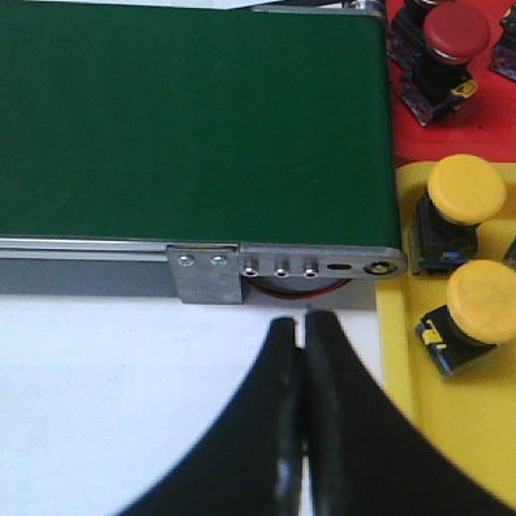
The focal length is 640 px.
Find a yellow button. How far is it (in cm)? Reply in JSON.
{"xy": [489, 296], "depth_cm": 28.2}
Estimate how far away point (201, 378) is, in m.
0.336
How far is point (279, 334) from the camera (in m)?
0.103
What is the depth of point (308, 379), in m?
0.089
